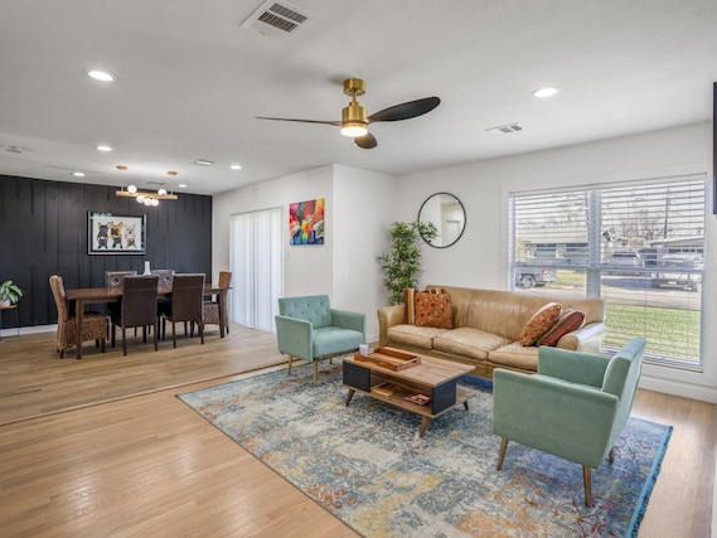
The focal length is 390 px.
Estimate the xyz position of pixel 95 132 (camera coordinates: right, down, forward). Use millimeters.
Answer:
(-2716, -1403, 3868)

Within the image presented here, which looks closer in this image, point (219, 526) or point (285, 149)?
point (219, 526)

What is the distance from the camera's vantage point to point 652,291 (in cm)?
403

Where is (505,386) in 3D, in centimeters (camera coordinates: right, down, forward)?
(89, 71, 241)

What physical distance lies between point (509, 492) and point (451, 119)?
2.93 m

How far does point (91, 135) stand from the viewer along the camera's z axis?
3.95 m

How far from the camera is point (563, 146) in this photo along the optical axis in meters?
4.47

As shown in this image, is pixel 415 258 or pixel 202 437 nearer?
pixel 202 437

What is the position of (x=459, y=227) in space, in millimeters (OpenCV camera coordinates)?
(1370, -571, 5390)

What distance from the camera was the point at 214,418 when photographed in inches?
123

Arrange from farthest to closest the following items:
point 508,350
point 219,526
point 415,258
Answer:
point 415,258, point 508,350, point 219,526

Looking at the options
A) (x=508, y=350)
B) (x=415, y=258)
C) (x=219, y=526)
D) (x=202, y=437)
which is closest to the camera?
(x=219, y=526)

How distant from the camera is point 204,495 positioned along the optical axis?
7.07ft

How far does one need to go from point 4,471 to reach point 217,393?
63.2 inches

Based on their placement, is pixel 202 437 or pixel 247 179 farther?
pixel 247 179

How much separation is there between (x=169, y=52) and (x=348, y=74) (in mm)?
1135

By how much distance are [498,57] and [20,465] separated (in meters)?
3.98

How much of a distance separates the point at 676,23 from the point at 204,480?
144 inches

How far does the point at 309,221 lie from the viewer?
221 inches

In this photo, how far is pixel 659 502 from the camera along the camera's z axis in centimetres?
225

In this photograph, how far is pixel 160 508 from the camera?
2.03 metres

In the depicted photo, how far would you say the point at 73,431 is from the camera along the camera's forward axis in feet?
9.36

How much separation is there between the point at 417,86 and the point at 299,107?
3.27ft
